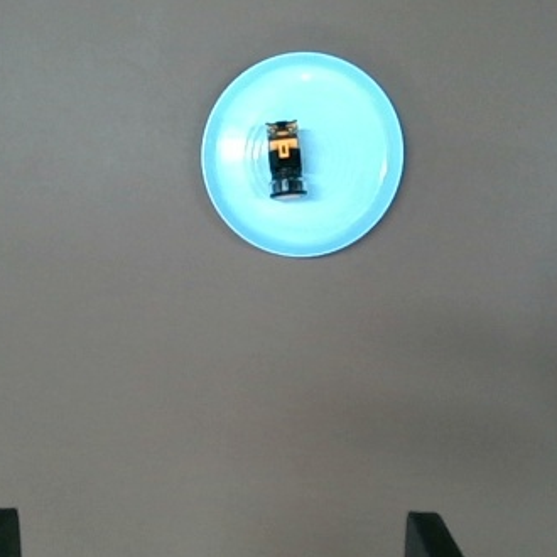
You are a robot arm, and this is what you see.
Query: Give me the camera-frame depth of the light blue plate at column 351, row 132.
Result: ~23.9 in.
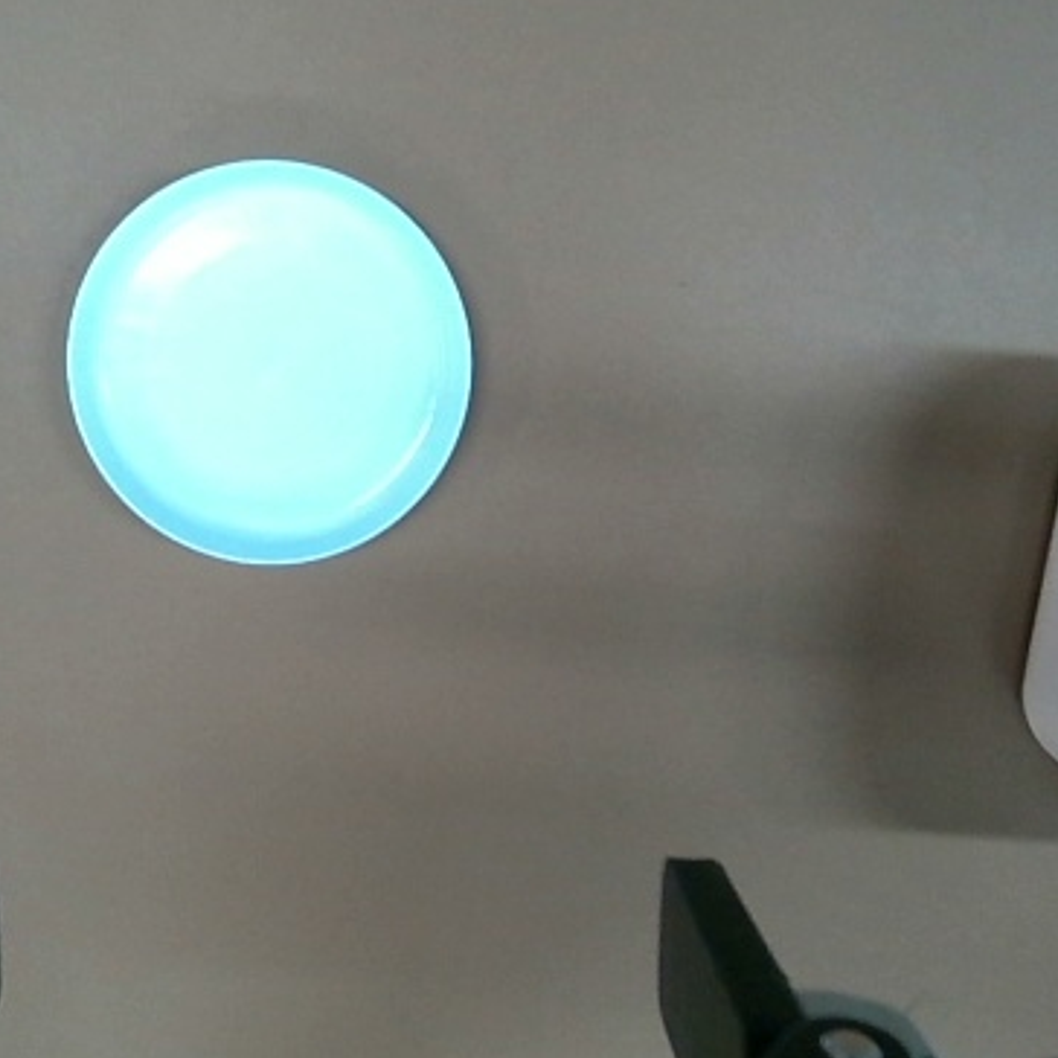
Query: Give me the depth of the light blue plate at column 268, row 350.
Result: ~20.9 in.
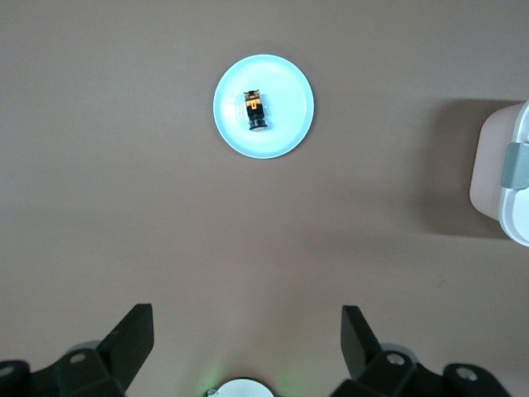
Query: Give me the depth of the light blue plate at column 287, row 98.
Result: ~23.4 in.
